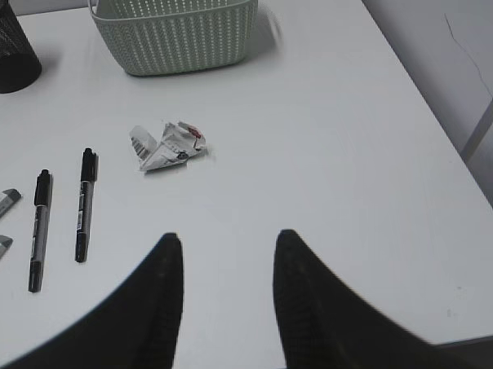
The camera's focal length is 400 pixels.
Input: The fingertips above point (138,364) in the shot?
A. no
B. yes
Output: B
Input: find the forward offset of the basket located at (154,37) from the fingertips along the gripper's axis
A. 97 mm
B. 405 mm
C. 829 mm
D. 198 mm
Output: B
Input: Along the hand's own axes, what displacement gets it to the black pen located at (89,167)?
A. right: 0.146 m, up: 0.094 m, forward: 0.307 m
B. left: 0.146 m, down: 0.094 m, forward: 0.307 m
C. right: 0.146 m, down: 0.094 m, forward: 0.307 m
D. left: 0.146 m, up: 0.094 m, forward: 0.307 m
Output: B
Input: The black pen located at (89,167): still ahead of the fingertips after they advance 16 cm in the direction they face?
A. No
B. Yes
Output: B
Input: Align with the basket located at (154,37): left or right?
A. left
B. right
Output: A
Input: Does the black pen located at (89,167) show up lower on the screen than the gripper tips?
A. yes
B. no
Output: B
